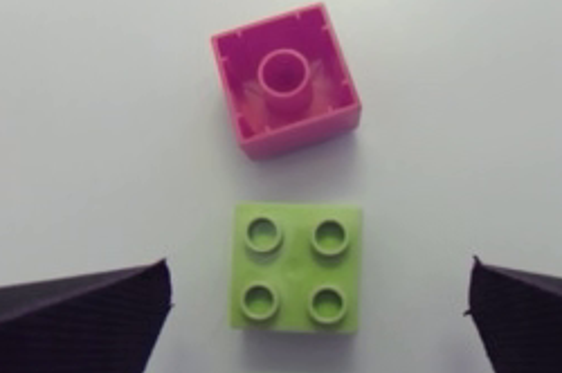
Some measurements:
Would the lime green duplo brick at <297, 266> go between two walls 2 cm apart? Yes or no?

no

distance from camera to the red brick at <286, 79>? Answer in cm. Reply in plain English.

The red brick at <286, 79> is at a depth of 13.5 cm.

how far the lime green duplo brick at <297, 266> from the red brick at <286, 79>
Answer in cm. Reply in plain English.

The actual distance between the lime green duplo brick at <297, 266> and the red brick at <286, 79> is close to 4.9 cm.

